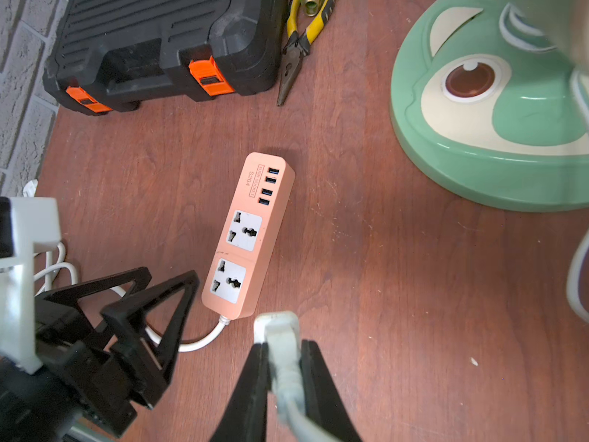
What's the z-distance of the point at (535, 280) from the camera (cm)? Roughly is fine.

About 20cm.

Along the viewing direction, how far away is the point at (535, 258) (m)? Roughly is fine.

About 0.20m.

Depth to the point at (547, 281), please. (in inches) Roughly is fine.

About 8in.

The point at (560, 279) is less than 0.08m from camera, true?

No.

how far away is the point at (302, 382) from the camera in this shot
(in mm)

About 78mm.

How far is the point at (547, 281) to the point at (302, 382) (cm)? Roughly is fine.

About 23cm.

